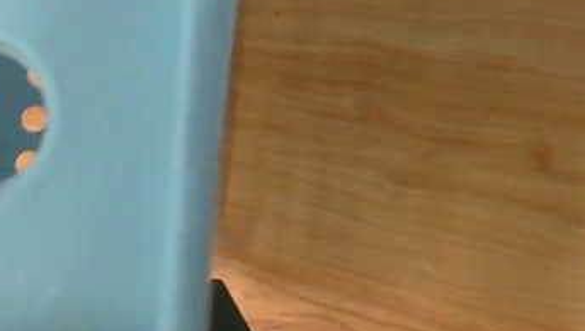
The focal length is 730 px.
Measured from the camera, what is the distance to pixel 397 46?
0.781 ft

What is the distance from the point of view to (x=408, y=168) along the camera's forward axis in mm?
234

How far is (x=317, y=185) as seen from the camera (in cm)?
24.4

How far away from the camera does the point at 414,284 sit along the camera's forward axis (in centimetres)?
23.2

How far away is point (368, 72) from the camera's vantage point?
240mm

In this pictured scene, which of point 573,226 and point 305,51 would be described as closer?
point 573,226

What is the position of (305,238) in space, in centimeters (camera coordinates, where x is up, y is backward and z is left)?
(-2.4, -24.4, -0.3)

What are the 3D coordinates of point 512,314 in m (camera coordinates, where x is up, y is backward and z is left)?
(-0.044, -0.222, -0.063)

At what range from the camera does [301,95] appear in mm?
248

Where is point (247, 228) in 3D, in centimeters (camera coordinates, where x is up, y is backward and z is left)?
(-2.2, -25.1, 1.6)

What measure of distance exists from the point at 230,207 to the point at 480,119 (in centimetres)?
8.6

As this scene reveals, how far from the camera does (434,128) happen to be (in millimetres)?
233

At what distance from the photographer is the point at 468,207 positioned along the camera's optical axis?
22.8 cm

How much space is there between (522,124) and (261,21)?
91 mm

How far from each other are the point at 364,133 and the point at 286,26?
46 millimetres

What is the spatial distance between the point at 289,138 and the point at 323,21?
0.131ft

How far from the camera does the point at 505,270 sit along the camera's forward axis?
0.22 metres

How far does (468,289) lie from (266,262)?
0.214ft

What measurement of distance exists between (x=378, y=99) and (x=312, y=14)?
3.7 centimetres
